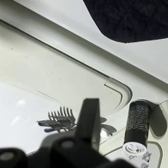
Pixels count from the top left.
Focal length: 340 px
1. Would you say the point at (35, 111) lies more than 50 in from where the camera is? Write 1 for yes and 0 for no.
0
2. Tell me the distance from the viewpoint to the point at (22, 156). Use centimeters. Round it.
It's 11 cm away.
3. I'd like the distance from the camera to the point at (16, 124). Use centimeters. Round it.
73 cm, roughly.
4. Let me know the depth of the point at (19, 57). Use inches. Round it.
Its depth is about 22 in.
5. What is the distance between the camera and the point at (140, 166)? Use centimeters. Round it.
64 cm, roughly.
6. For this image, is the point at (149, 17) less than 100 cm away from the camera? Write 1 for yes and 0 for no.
1
